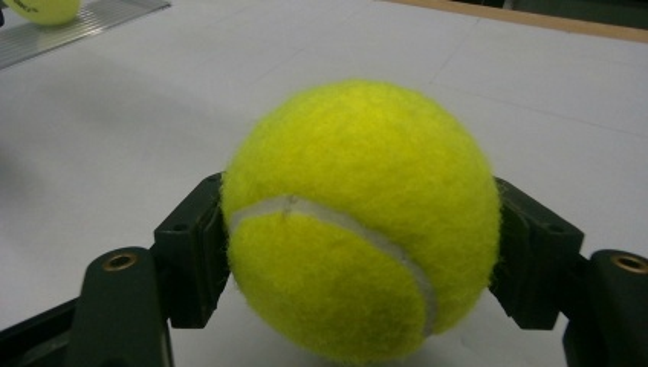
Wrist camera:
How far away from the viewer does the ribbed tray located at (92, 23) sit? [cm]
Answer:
~35.3 centimeters
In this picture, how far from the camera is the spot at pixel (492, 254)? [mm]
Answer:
~63 millimeters
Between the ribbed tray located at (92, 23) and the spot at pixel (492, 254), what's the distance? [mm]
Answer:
~443 millimeters
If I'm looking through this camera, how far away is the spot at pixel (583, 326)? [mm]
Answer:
~60 millimeters
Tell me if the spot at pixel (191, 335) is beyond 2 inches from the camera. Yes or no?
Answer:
yes
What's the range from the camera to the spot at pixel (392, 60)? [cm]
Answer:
~27.8 centimeters
